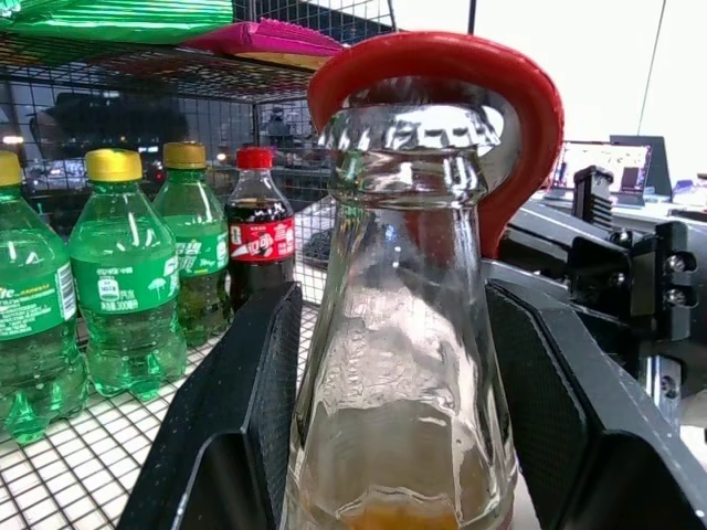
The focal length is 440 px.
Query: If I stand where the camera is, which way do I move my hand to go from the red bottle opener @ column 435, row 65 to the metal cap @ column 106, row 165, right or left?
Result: left
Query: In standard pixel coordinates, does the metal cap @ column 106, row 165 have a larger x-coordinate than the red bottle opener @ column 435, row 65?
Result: no
